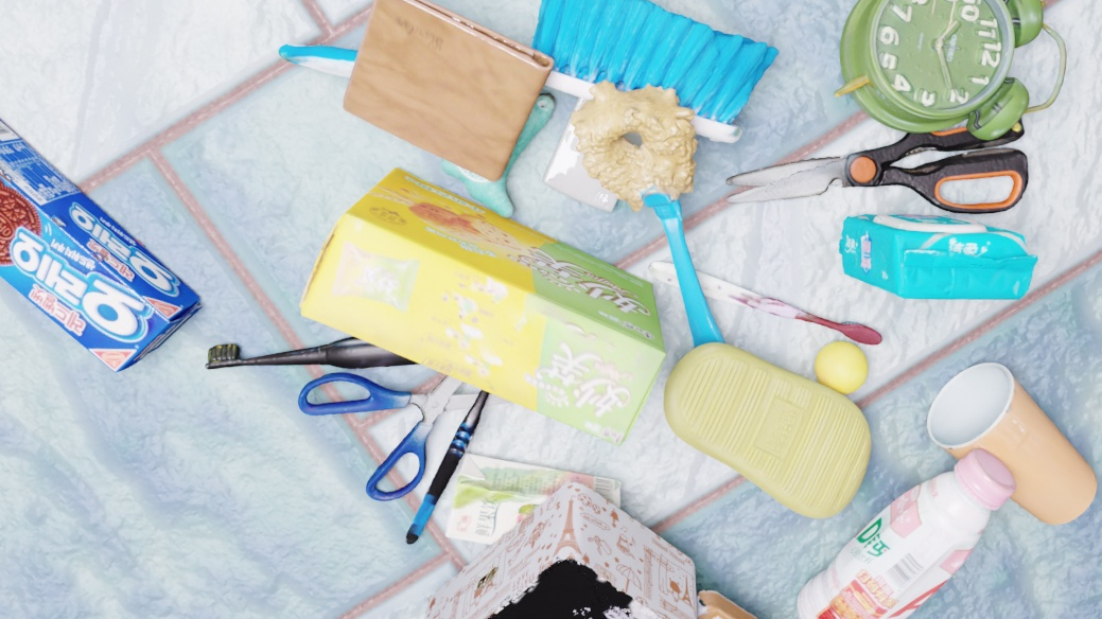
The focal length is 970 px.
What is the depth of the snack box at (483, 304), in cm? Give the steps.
Edges: (330, 233), (660, 369)
Physical span across the view ≈ 23.4 cm
Apparent span = √((660 − 330)² + (369 − 233)²) = 357 px
Distance from the camera = focal length × physical span ÷ apparent span = 970 × 23.4 ÷ 357 = 63.6 cm
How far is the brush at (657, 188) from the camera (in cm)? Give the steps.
Edges: (652, 85), (695, 345)
Physical span across the view ≈ 18.1 cm
Apparent span = √((695 − 652)² + (345 − 85)²) = 264 px
Distance from the camera = focal length × physical span ÷ apparent span = 970 × 18.1 ÷ 264 = 66.5 cm
